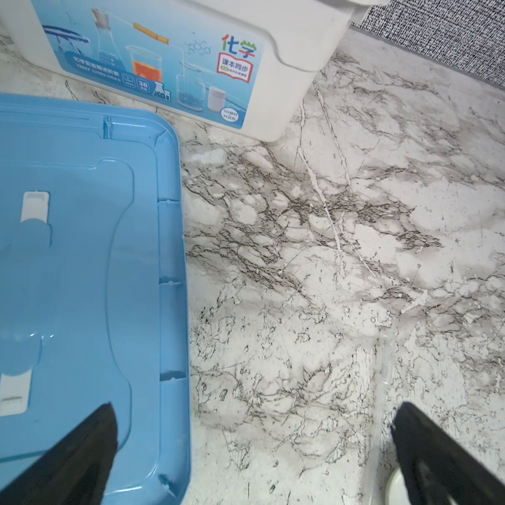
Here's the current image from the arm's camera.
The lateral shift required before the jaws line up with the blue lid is 19.1 centimetres left.
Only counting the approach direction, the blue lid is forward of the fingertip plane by 14.3 centimetres.
